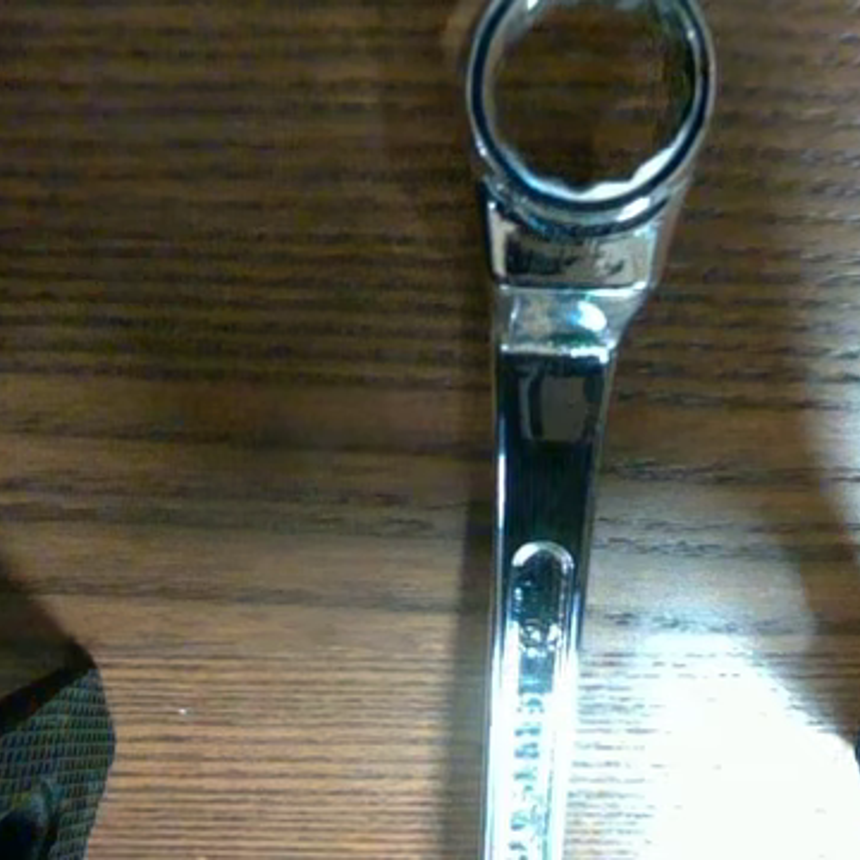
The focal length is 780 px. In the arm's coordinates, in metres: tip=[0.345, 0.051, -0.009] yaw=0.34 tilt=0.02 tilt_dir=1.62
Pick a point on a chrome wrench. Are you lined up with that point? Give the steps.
Chrome wrench: at (548, 550)
Going straight down, the gripper lands at: (481, 712)
Offset right in the image ≈ 0.007 m
Offset up in the image ≈ 0.025 m
Image right, in the arm's axes = (cos(yaw), sin(yaw)) = (cos(0.34), sin(0.34)) = (0.943, 0.333)
Image up, in the arm's axes = (-sin(yaw), cos(yaw)) = (-0.333, 0.943)
Move = offset right × image right + offset up × image up = 0.007 × (0.943, 0.333) + 0.025 × (-0.333, 0.943) = (-0.002, 0.026) m
New position = tip + move = (0.345, 0.051) + (-0.002, 0.026) = (0.343, 0.077) m
Distance to move = √((-0.002)² + 0.026²) = 0.026 m
Lined up (within 0.02 m)? 0.026 ≥ 0.02, so no
